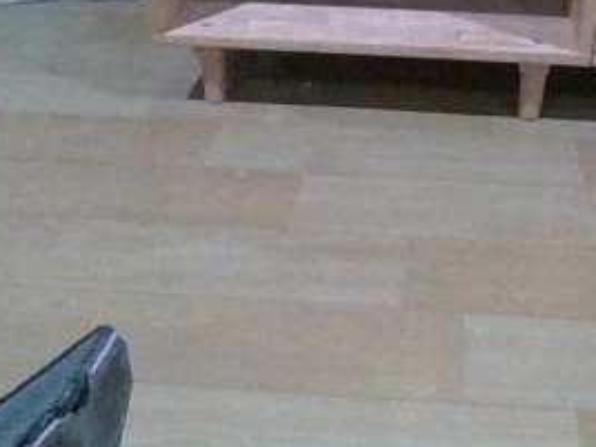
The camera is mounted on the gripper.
### What's the depth to the spot at pixel (199, 381)? A rough figure will do.
About 83 centimeters

### What depth does the camera see the spot at pixel (58, 361) at? A rough figure will do.
About 9 centimeters

### The spot at pixel (190, 16) nearer to the lens than the spot at pixel (192, 381)?
No

### Which is closer to where the photo was taken from, the spot at pixel (383, 156) or the spot at pixel (583, 441)?
The spot at pixel (583, 441)

### Please report the distance between the lens and the spot at pixel (363, 163). A rough figure will do.
About 112 centimeters

### How much distance lies between the spot at pixel (583, 441) and the spot at pixel (192, 381), point to point? A rough figure will do.
About 35 centimeters

